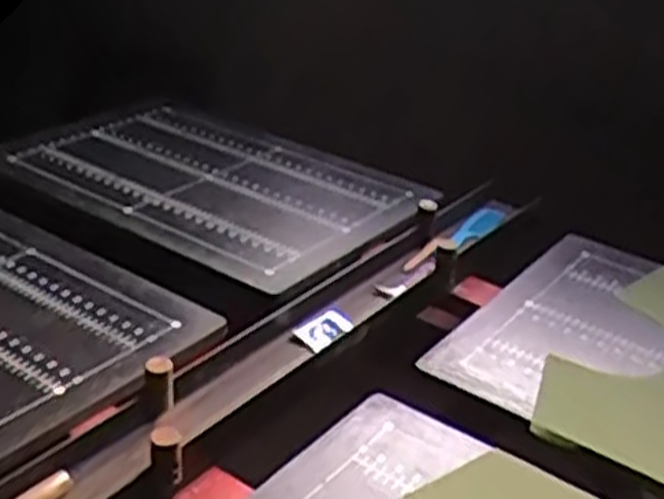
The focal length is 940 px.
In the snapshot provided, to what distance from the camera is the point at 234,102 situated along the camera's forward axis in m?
1.730

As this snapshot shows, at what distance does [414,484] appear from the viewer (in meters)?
0.822

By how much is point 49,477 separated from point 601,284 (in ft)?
2.227

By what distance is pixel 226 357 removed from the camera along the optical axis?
944 millimetres

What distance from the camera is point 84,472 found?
31.76 inches

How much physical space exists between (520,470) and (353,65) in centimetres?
81.1

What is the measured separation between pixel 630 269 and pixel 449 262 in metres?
0.239

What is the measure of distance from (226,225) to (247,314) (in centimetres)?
20.6

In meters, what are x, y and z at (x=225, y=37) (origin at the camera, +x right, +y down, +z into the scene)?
(-0.188, -0.373, 1.667)

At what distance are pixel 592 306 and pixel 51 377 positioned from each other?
0.605 meters

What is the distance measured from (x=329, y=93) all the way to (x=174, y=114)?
0.255 metres

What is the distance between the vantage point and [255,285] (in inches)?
42.55

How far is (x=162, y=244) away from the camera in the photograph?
3.855 feet

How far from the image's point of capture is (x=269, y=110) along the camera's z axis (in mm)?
1681

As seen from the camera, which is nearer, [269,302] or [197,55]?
[269,302]

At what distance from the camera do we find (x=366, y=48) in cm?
144.0

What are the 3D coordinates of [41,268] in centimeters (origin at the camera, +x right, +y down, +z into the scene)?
(-33.4, 2.1, 109.2)

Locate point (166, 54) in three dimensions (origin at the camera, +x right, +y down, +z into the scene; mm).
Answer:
(-309, -364, 1766)

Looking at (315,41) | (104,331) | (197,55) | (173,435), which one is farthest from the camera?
(197,55)

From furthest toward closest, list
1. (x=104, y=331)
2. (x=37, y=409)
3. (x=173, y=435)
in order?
(x=104, y=331) > (x=37, y=409) > (x=173, y=435)

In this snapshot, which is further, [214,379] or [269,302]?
[269,302]

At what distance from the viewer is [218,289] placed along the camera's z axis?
1.079 meters

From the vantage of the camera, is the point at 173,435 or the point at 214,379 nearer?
the point at 173,435
